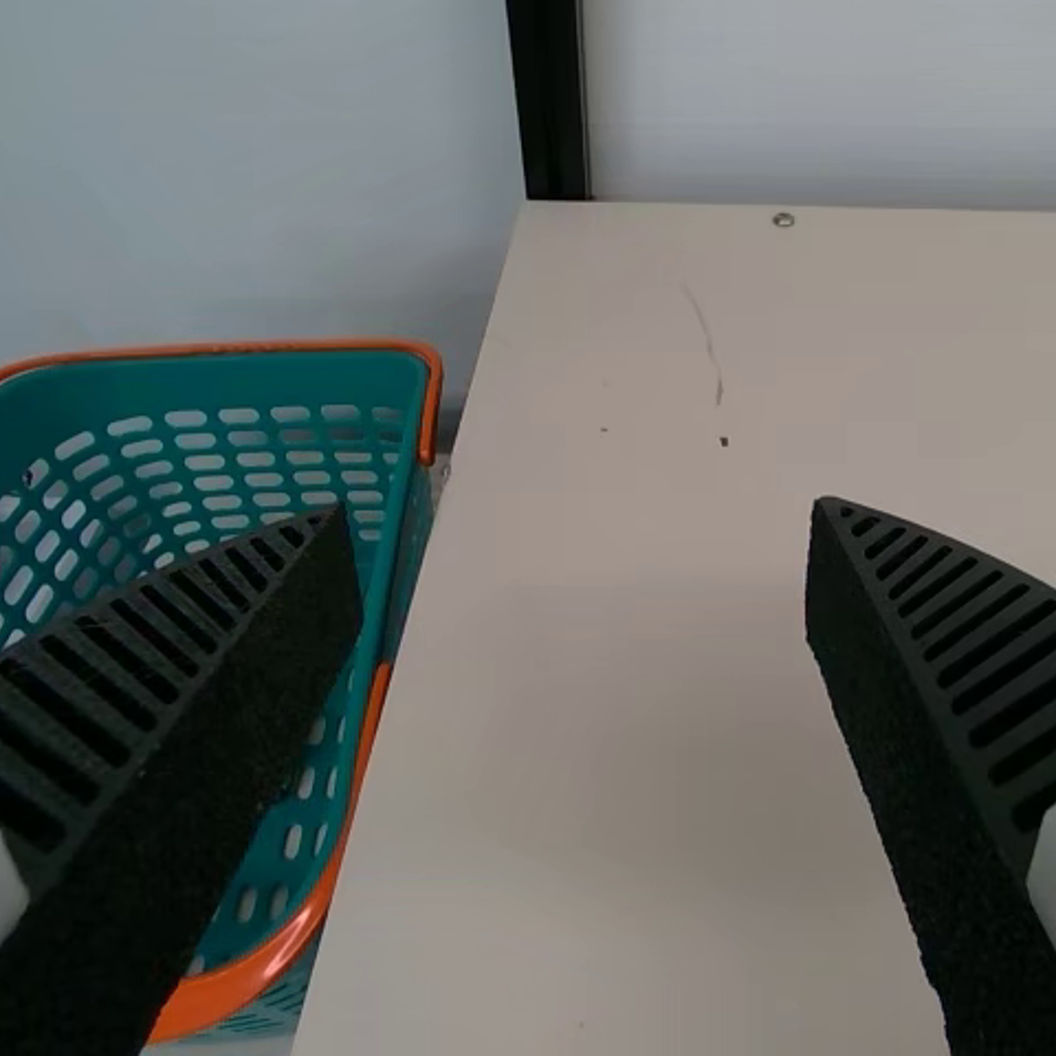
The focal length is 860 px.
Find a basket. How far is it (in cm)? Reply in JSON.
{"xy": [91, 467], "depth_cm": 55.7}
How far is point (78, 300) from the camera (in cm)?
69.2
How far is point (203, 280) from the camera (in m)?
0.68
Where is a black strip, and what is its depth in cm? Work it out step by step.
Position in the image: (535, 60)
Endpoints: (518, 102), (582, 97)
Span in the image = √((582 - 518)² + (102 - 97)²) = 64 px
Actual span ≈ 3.9 cm
Distance from the camera = focal length · actual span / span in the image = 860 · 3.9 / 64 = 52.4 cm
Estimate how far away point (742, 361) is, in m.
0.44
